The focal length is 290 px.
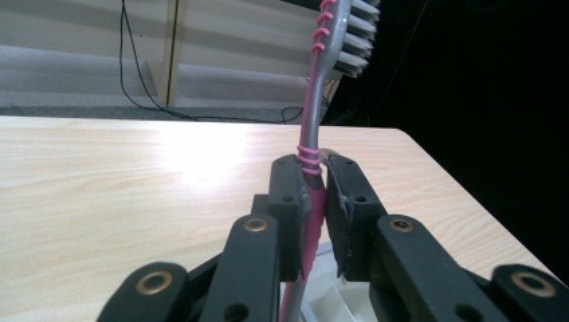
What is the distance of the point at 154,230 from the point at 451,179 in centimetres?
50.5

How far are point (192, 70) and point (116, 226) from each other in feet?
4.70

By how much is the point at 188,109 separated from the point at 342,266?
5.250 ft

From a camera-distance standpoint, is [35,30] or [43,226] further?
[35,30]

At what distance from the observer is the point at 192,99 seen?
1644mm

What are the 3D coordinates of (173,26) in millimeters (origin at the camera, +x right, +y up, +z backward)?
(-467, 574, -1233)

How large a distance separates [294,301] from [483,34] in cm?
134.3

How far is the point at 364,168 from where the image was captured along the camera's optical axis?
0.46m

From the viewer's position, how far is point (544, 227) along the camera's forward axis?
964 mm

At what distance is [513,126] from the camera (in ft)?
3.33

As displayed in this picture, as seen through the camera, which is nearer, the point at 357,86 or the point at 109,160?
the point at 109,160

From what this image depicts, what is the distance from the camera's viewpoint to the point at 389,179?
1.522ft

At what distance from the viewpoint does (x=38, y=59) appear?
1185 mm

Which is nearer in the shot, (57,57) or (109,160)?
(109,160)

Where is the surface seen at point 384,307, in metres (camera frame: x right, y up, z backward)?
(0.024, -0.035, -0.068)

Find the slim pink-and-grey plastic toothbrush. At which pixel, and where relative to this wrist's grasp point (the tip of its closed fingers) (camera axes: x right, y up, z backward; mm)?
[309, 161], offset (-2, 6, 16)

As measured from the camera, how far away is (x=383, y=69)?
1.41 metres

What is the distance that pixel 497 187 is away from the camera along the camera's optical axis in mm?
1073
